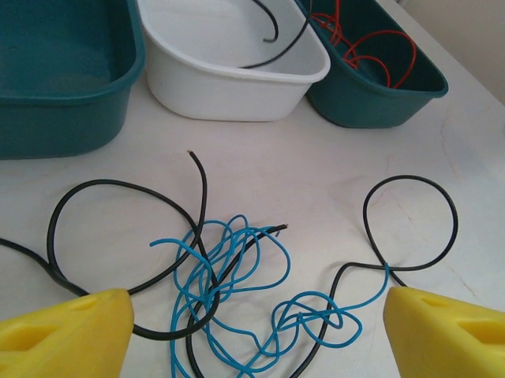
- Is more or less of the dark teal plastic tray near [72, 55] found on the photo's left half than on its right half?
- more
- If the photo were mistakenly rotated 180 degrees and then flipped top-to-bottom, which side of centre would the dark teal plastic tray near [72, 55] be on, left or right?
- right
